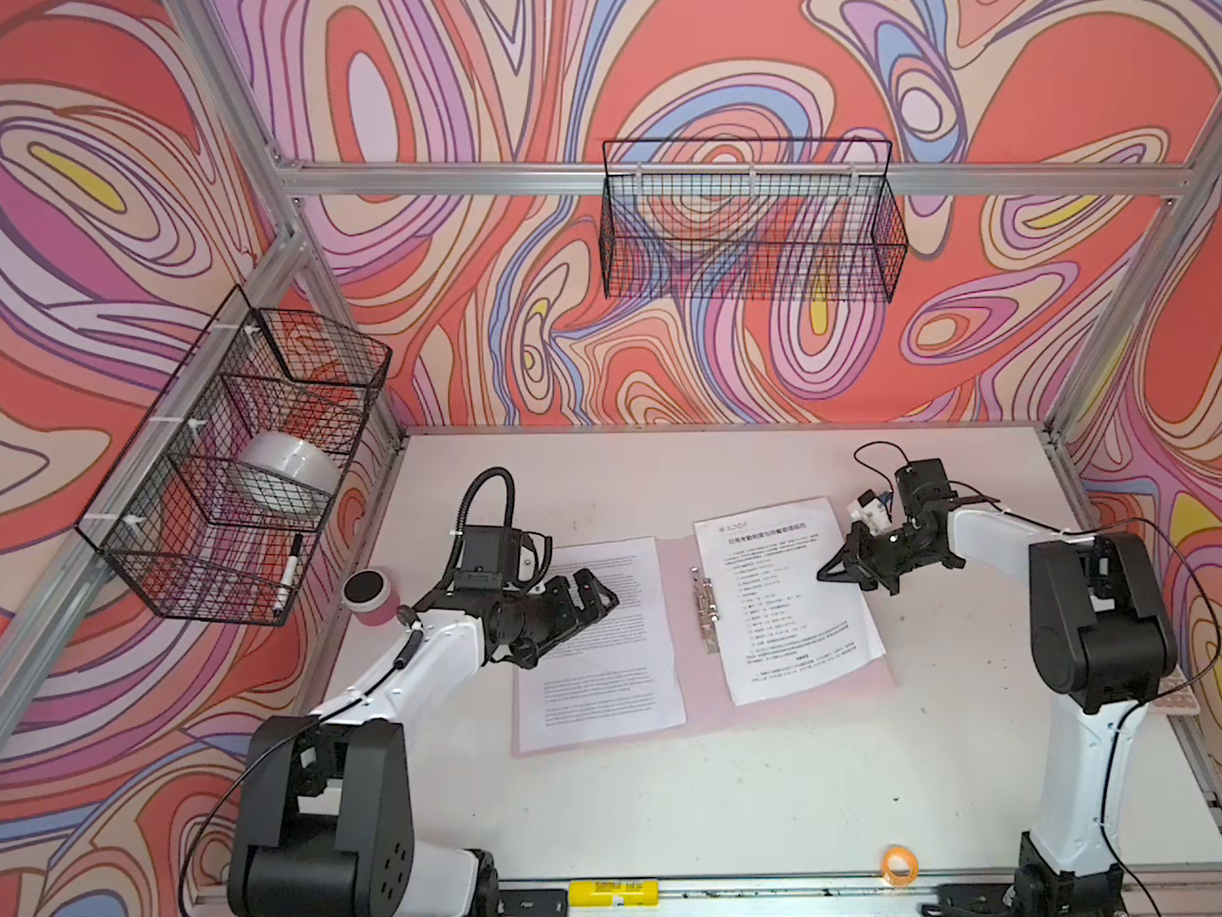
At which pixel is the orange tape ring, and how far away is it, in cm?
(894, 853), 79.1 cm
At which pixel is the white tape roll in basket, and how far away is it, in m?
(292, 473), 0.737 m
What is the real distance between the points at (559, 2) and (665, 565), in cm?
72.1
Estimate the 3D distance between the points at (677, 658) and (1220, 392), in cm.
78.3
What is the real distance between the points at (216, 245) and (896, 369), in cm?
98.9
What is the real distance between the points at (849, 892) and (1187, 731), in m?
0.530
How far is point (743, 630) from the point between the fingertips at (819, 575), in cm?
13.7
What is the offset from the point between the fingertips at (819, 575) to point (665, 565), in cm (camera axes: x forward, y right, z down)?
3.2, -22.3, -1.1
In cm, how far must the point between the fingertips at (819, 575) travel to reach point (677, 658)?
23.6
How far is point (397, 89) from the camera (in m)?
0.858
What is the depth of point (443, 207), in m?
0.971
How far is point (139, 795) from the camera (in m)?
0.688
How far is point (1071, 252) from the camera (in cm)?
104.1
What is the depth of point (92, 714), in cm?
64.7
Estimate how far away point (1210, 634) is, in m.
0.906
